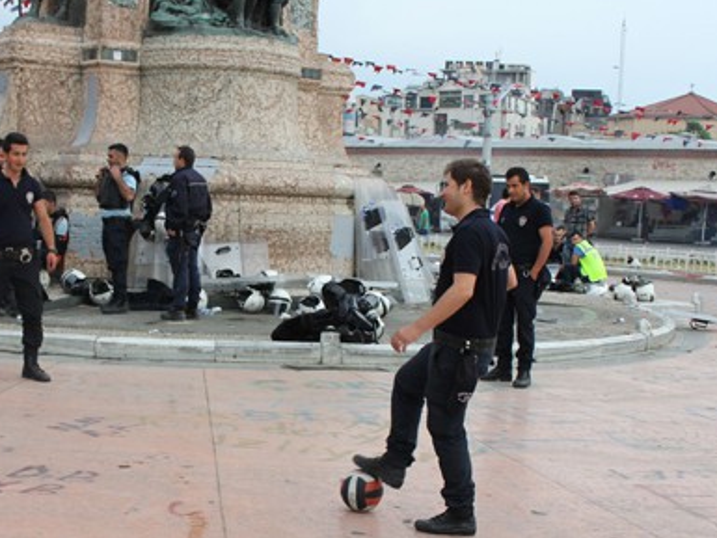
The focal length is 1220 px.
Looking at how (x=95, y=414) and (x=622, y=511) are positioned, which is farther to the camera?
(x=95, y=414)

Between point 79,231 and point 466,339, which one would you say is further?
point 79,231

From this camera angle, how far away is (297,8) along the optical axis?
13847mm

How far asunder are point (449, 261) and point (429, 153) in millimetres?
51227

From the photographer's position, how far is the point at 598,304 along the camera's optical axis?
14772mm

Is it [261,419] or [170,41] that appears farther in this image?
[170,41]

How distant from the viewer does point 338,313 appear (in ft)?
30.1

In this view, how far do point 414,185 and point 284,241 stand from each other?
43457 millimetres

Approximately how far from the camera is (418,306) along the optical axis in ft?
40.3

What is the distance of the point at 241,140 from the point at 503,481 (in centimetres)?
693

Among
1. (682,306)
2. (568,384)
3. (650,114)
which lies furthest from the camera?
(650,114)

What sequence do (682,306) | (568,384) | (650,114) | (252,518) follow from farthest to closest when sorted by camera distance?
(650,114) > (682,306) > (568,384) > (252,518)

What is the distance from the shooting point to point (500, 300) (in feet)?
16.3

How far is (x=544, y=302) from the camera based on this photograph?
48.2 ft

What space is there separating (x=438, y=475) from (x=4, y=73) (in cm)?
819

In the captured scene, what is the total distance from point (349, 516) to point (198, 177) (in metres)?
5.35

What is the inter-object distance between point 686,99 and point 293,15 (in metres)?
62.6

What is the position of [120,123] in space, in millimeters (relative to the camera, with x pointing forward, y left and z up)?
(12243, 2423, 1479)

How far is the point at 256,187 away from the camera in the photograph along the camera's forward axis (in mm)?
11638

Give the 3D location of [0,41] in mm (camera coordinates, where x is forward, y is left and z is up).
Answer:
(12204, 3647, 2322)

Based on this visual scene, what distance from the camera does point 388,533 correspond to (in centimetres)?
480

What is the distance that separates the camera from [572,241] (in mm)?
16945

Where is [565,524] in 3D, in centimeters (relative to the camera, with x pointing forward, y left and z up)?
(510, -85, -105)
